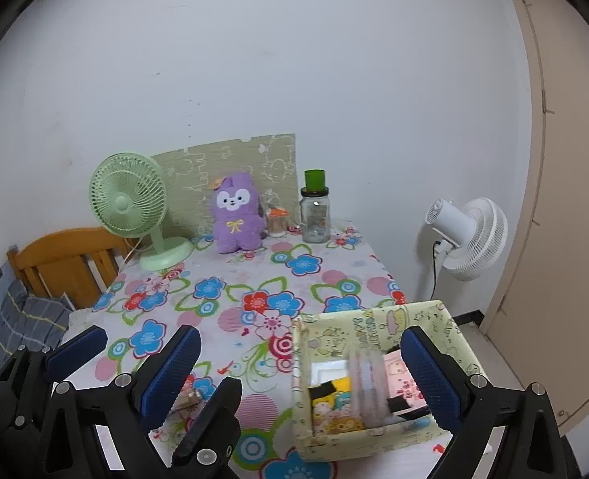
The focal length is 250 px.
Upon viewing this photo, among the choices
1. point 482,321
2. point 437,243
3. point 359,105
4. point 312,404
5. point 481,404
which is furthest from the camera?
point 482,321

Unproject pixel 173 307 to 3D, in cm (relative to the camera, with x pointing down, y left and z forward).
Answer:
(13.5, 24.8, 45.0)

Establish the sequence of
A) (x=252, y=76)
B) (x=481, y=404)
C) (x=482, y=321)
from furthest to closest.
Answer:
(x=482, y=321) → (x=252, y=76) → (x=481, y=404)

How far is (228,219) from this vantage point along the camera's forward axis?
62.1 cm

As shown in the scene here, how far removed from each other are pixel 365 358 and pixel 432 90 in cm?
82.1

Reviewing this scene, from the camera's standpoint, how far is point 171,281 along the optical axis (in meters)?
0.537

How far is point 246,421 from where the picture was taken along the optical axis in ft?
0.793

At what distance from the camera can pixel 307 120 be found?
0.648m

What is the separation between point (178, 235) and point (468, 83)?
1.161 metres

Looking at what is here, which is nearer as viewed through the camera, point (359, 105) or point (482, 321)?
point (359, 105)

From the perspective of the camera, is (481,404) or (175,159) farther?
(175,159)

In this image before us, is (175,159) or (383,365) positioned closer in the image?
(383,365)

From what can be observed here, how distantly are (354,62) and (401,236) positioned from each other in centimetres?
60.9

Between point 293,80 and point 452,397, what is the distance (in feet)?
2.411

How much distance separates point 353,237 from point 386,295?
0.843 ft

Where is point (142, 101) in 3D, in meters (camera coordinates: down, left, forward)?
(-0.422, 0.454, 0.552)

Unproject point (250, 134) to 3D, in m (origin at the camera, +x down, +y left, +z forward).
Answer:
(-0.299, 0.124, 0.649)

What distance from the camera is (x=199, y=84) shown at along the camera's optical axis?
563 mm

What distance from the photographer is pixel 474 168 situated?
74.0cm

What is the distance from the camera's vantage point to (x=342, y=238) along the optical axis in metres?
0.666

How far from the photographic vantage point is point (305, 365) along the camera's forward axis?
24.9cm

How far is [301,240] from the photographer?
67.2 centimetres

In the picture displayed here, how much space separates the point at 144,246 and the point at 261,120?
55.1 cm
